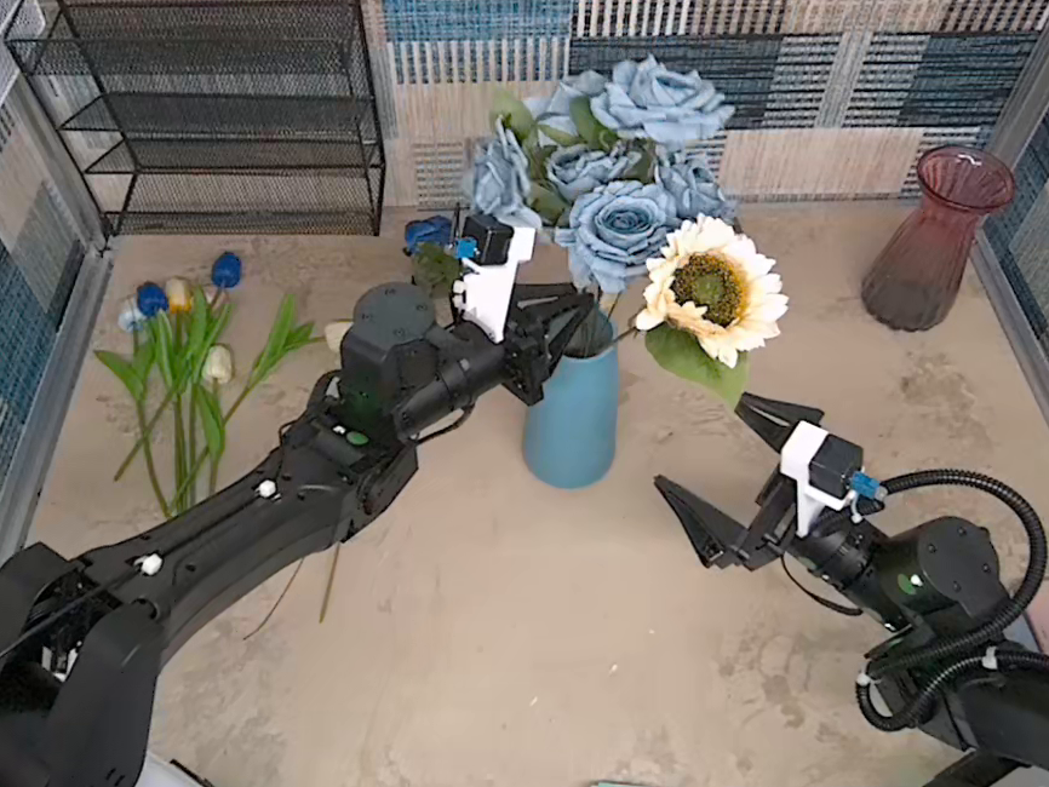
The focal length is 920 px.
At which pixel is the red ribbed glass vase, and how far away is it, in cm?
(913, 277), 105.0 cm
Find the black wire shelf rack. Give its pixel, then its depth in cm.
(185, 97), 112.2 cm
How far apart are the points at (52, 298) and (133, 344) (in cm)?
17.2
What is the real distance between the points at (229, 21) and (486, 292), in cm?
56.3
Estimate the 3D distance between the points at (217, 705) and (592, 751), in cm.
34.2
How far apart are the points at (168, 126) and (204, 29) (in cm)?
16.0
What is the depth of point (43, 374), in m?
1.13
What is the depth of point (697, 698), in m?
0.84
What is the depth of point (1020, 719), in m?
0.58
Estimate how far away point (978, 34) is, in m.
1.09
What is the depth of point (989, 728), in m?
0.60
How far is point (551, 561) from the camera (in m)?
0.94
